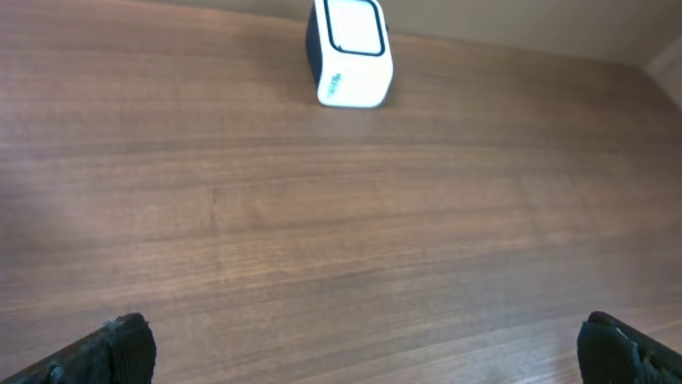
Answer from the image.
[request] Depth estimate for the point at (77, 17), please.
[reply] It's roughly 47.6cm from the lens.
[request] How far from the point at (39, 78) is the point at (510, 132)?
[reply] Just about 56.3cm.
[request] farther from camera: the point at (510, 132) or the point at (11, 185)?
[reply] The point at (510, 132) sits farther back.
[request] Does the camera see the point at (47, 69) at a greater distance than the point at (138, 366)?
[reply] yes
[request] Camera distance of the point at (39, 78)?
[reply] About 41.8cm.
